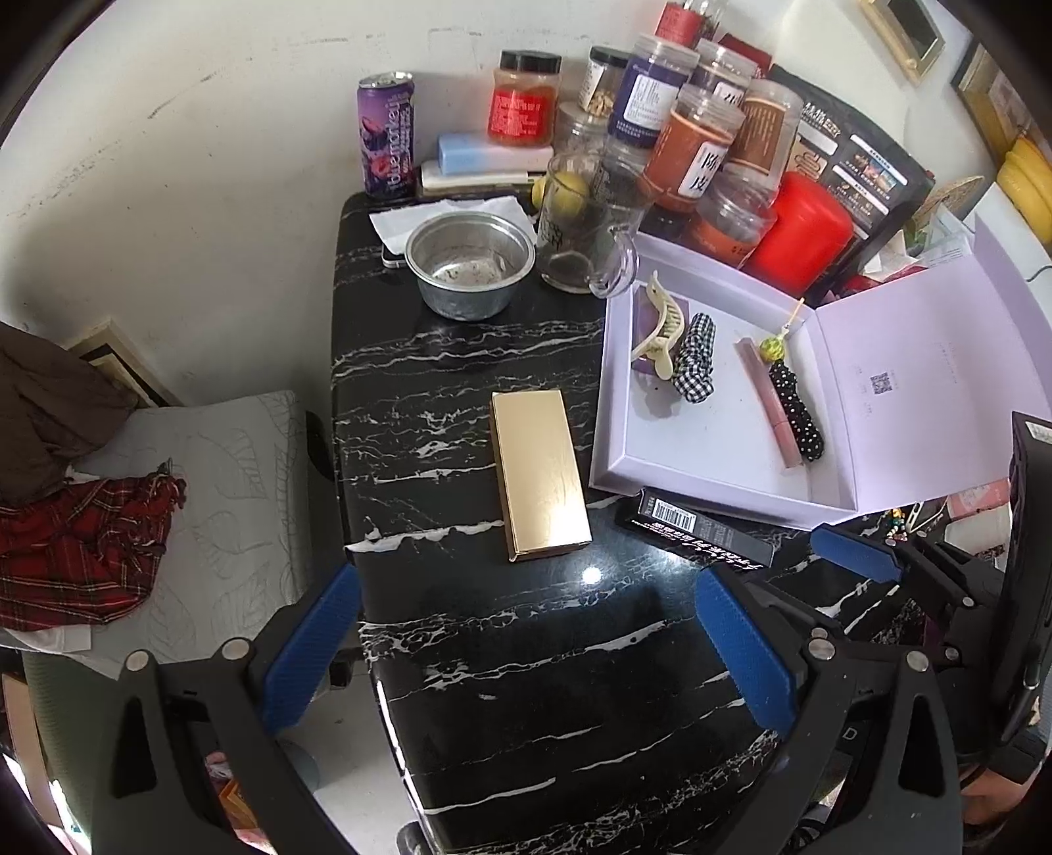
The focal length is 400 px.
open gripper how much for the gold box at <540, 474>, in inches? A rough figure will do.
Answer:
About 2 inches.
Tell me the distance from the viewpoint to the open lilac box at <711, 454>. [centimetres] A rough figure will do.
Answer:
About 30 centimetres.
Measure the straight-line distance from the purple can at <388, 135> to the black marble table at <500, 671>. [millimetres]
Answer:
About 458 millimetres.
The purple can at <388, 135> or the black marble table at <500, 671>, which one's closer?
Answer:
The black marble table.
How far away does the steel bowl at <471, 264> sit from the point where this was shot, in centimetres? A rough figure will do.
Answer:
About 33 centimetres.
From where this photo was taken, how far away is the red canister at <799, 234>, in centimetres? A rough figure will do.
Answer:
About 30 centimetres.
